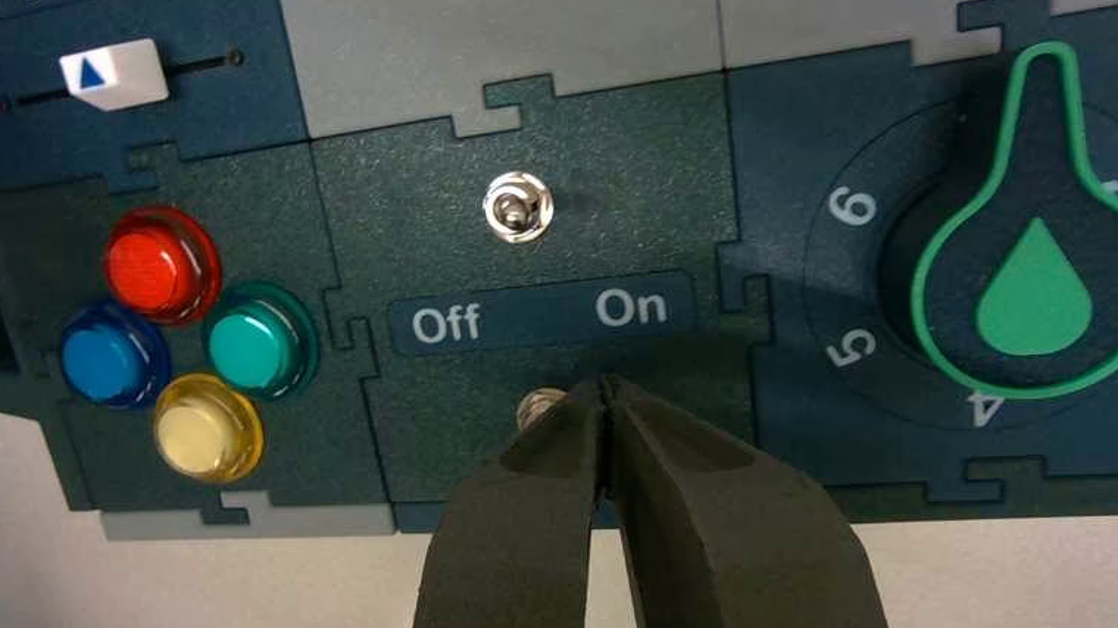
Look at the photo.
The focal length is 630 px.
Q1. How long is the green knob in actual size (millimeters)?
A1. 54 mm

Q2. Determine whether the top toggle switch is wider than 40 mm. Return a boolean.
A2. False

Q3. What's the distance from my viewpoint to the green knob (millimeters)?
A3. 112 mm

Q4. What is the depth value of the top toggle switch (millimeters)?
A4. 147 mm

